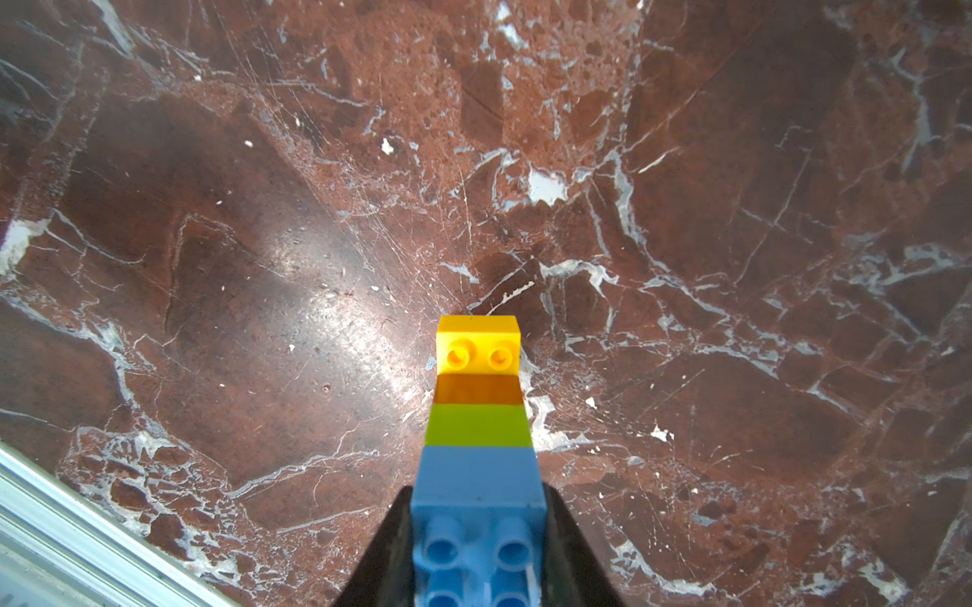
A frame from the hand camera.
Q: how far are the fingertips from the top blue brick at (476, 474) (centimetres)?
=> 1.3
